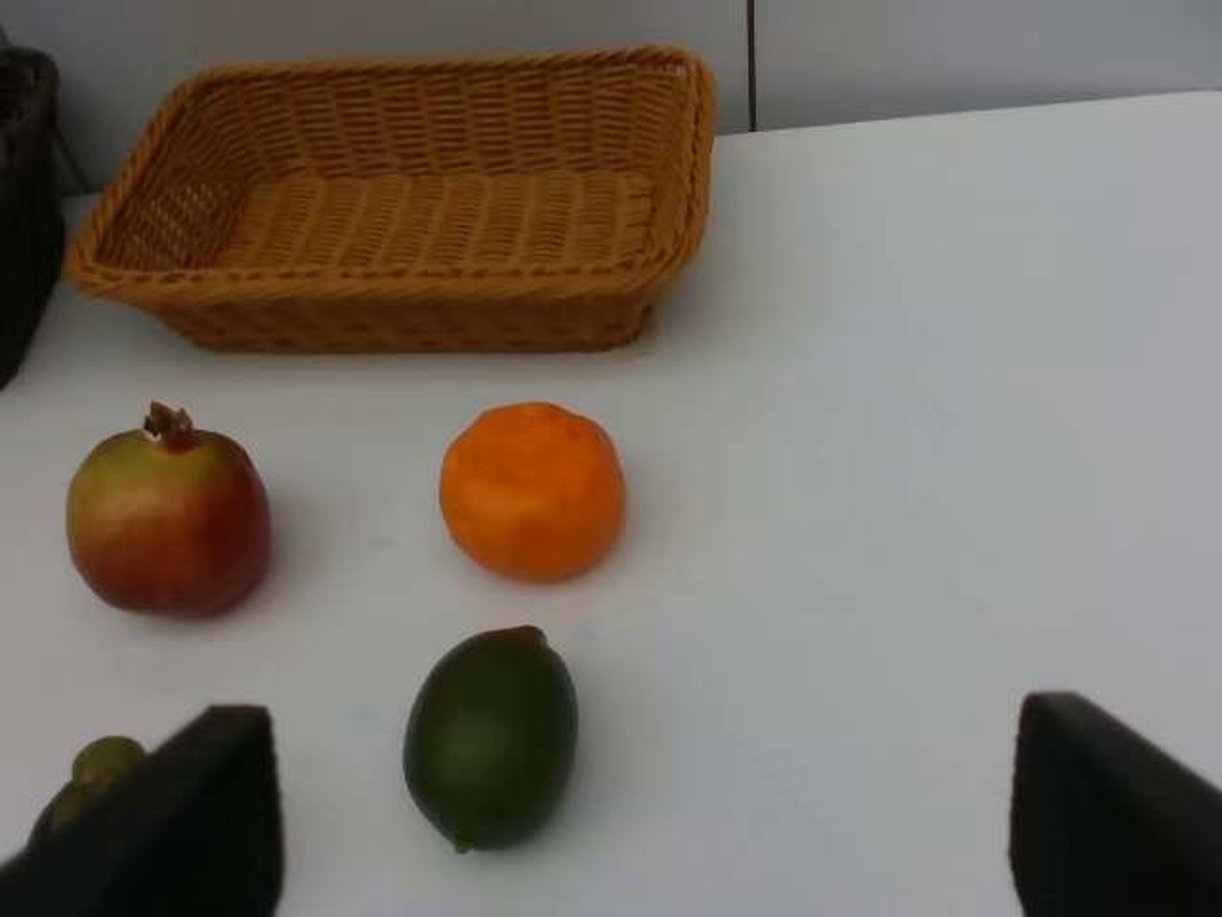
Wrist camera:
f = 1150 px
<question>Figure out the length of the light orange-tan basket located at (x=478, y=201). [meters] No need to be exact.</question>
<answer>about 0.30 m</answer>
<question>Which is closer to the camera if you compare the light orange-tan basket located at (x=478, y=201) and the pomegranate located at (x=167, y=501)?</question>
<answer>the pomegranate</answer>
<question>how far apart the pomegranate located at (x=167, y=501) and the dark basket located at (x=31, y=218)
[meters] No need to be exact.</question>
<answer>about 0.28 m</answer>
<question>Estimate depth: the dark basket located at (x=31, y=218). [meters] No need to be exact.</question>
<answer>about 0.61 m</answer>
